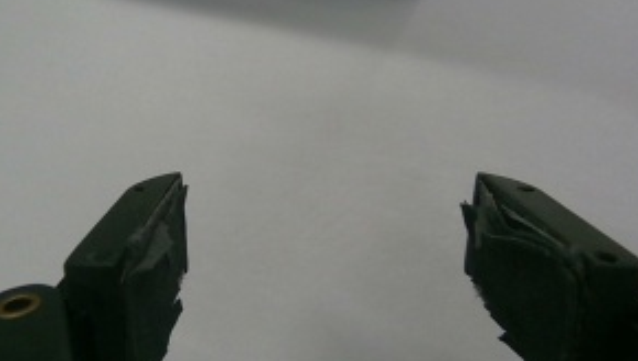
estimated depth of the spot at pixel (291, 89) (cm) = 21.1
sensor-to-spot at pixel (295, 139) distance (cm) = 19.6
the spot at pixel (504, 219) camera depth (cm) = 8.9
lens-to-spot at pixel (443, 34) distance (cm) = 22.1
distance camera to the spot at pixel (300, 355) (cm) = 15.0
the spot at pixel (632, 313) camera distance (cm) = 7.1
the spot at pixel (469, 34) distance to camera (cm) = 22.0
